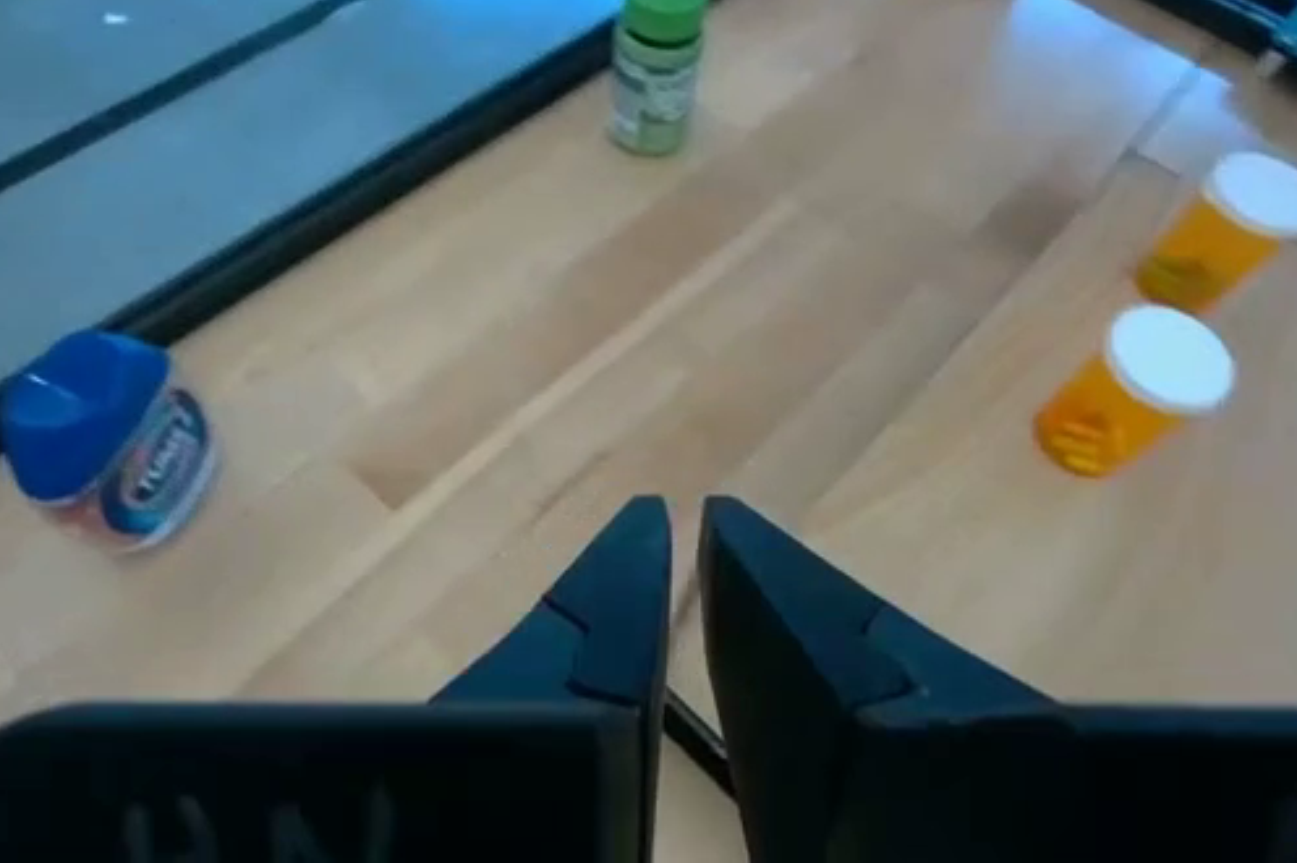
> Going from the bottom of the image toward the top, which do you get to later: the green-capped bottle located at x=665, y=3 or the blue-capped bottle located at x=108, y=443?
the green-capped bottle
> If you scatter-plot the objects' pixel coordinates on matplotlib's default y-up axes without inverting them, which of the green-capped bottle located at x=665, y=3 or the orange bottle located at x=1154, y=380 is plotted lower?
the green-capped bottle
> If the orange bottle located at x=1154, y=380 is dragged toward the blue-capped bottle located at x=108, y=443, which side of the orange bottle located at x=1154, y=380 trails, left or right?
right
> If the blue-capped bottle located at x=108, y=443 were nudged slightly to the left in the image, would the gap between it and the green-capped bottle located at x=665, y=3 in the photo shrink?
no
